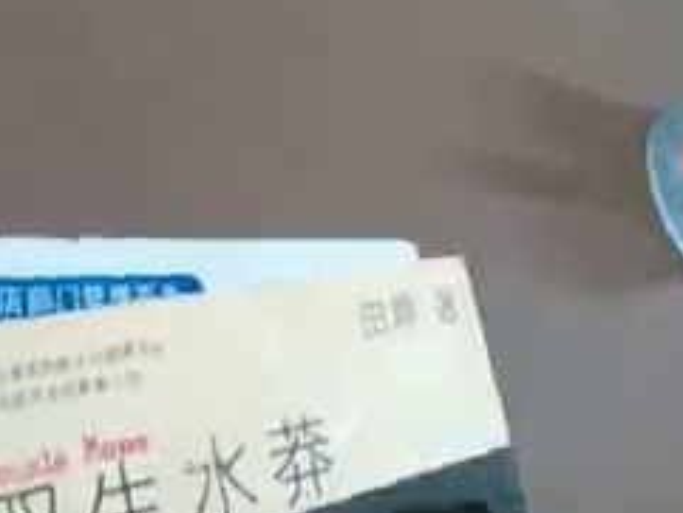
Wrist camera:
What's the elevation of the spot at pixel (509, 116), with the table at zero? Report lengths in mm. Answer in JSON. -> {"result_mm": 0}
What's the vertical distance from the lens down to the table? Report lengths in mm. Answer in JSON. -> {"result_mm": 243}
